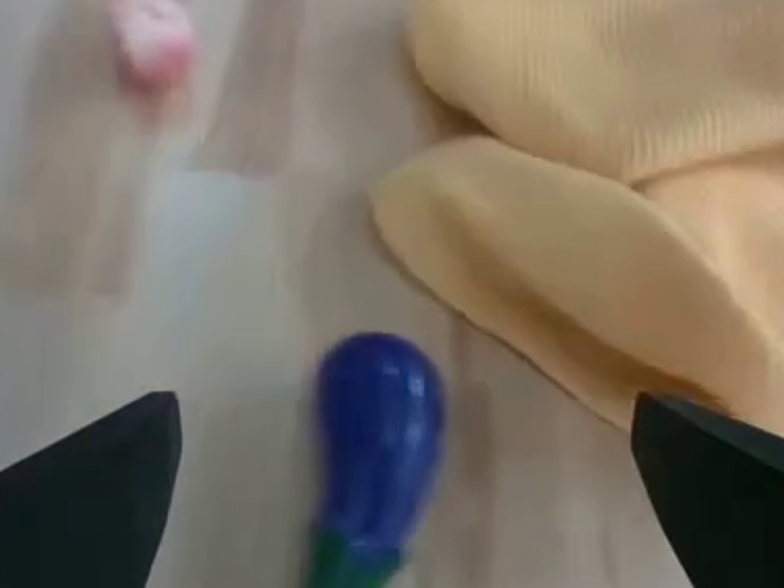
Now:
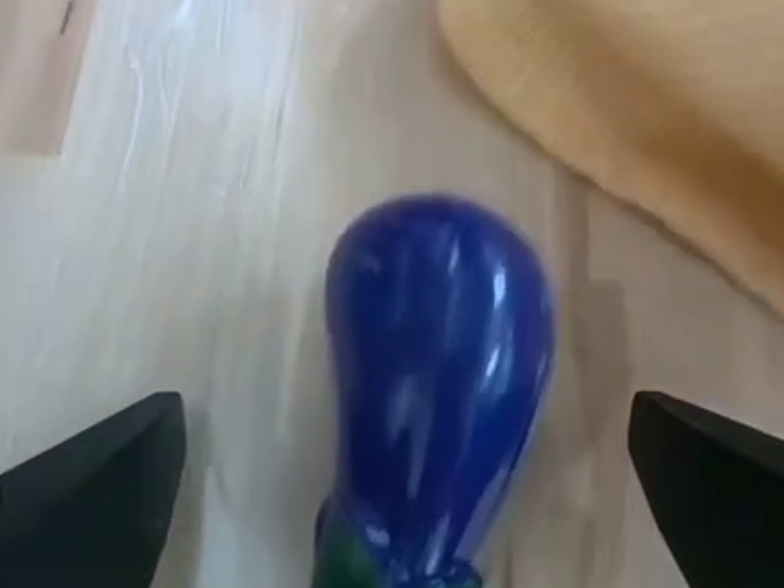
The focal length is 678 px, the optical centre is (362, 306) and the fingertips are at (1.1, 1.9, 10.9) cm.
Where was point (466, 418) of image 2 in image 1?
[400, 464]
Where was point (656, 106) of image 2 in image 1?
[504, 278]
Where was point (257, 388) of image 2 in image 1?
[264, 452]
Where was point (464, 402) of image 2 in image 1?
[398, 455]
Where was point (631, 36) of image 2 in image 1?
[489, 241]
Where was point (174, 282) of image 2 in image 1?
[209, 382]
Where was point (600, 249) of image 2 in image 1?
[475, 362]
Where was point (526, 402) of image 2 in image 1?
[433, 455]
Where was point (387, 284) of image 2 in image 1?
[351, 386]
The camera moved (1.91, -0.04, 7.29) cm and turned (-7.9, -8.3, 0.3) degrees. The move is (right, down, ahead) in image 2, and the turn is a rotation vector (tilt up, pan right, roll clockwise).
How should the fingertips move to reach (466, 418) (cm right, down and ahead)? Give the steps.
In image 1: (400, 464)
Lens distortion: small
Corrected for the turn = (400, 464) rotated by (7.9, 8.3, -0.3) degrees = (499, 369)
Shift in y = 369 - 418 = -49 px
Pixels from centre = 369 - 306 = 63 px
Depth = (focal length · move down - pixels from centre · move ahead) / shift = (678 · (-0.04) - 63 · 7.29) / (-49) = (-27.12 - 459.27) / (-49) = -486.39 / (-49) = 9.9 cm
Right of the camera = (x - centre x) · depth / focal length = (466 - 362) · 9.9 / 678 = 1.5 cm
Down from the camera = (y - centre y) · depth / focal length = (418 - 306) · 9.9 / 678 = 1.6 cm
Offset = (right, down, depth) - fingertips = (1.5, 1.6, 9.9) - (1.1, 1.9, 10.9) = (0.4, -0.3, -1.0) cm
If I closed now, would that point be between the fingertips? yes
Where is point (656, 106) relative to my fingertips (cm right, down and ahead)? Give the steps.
In image 1: (504, 278)
Lens distortion: small
Corrected for the turn = (504, 278) rotated by (7.9, 8.3, -0.3) degrees = (613, 179)
Shift in y = 179 - 106 = 73 px
Pixels from centre = 179 - 306 = -127 px
Depth = (focal length · move down - pixels from centre · move ahead) / shift = (678 · (-0.04) - (-127) · 7.29) / 73 = (-27.12 - (-925.83)) / 73 = 898.71 / 73 = 12.3 cm
Right of the camera = (x - centre x) · depth / focal length = (656 - 362) · 12.3 / 678 = 5.3 cm
Down from the camera = (y - centre y) · depth / focal length = (106 - 306) · 12.3 / 678 = -3.6 cm
Offset = (right, down, depth) - fingertips = (5.3, -3.6, 12.3) - (1.1, 1.9, 10.9) = (4.2, -5.5, 1.4) cm
If I closed now, would that point be between the fingertips? no
